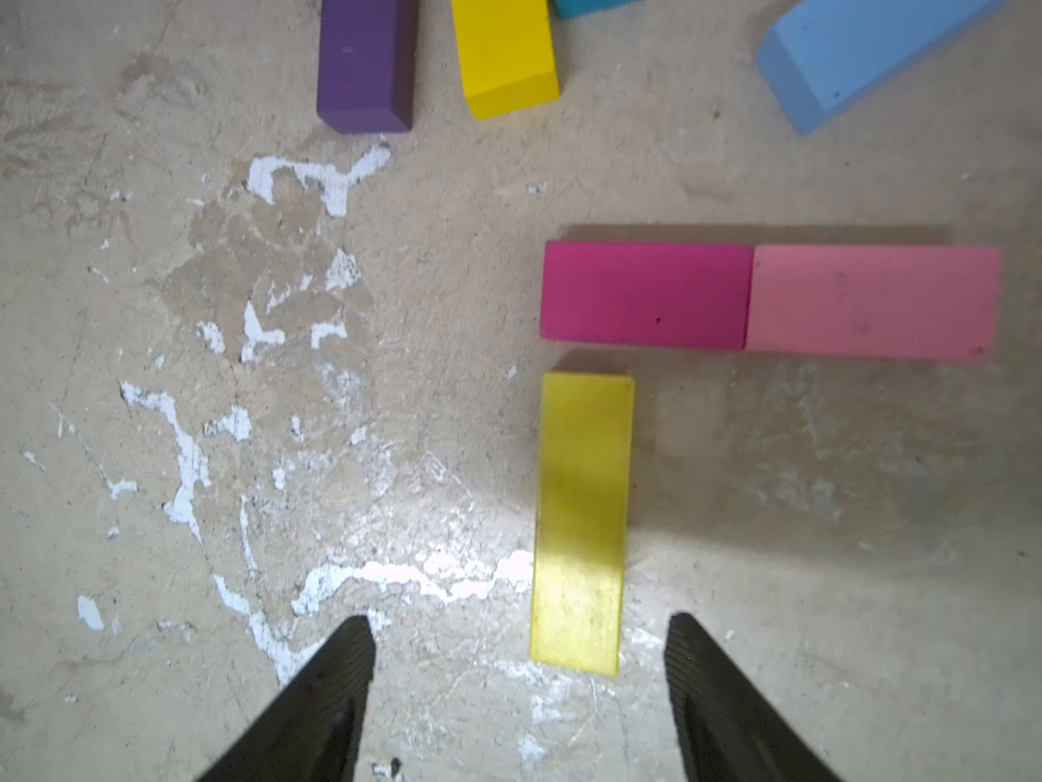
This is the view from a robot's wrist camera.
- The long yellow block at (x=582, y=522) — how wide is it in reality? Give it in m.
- It measures about 0.028 meters.
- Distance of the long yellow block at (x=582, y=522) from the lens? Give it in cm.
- About 14.0 centimeters from the camera.
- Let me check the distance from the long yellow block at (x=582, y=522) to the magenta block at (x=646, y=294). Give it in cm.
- That's roughly 6.9 centimeters.
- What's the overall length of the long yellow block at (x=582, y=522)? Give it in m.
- It comes to about 0.089 meters.
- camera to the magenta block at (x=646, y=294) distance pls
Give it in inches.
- It's roughly 5.2 inches from the lens.
